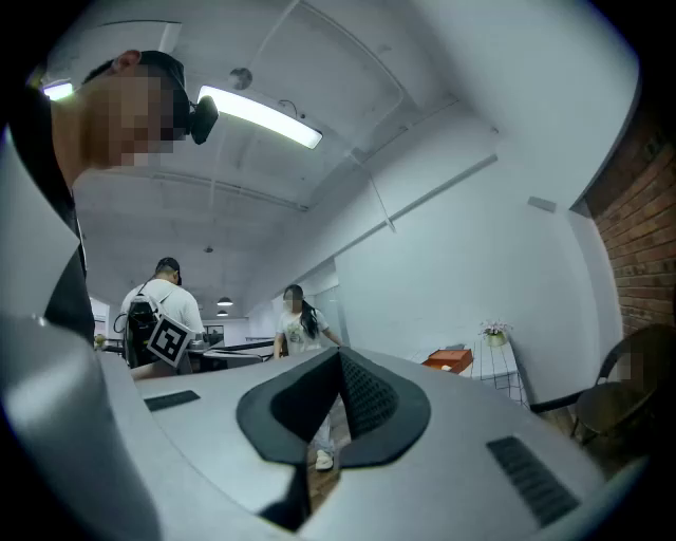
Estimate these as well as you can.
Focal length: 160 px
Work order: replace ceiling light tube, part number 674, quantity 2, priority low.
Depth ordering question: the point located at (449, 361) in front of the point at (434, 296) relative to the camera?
Yes.

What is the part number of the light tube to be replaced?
The part number is 674.

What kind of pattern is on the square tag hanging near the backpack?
A black and white blocky marker pattern

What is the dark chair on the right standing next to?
A brick wall

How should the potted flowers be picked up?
Gently by the pot, kept upright

